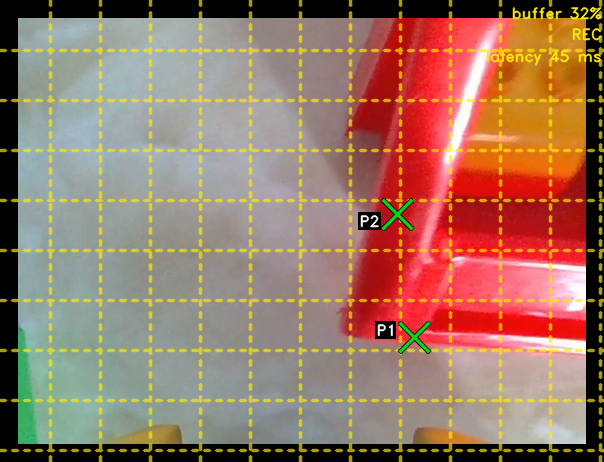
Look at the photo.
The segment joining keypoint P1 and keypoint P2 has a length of 3.1 cm.
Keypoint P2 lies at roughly 7.6 cm from the camera.
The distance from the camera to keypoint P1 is 9.6 cm.
